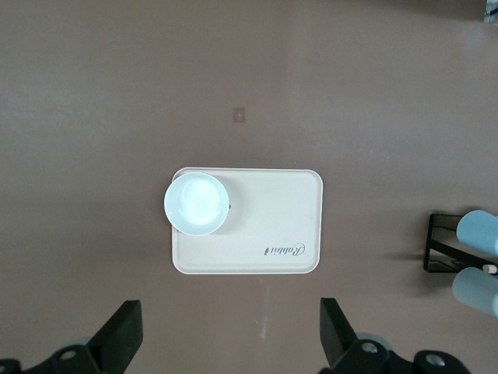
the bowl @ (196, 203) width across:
4.7 inches
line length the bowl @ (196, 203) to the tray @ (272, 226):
6.4 inches
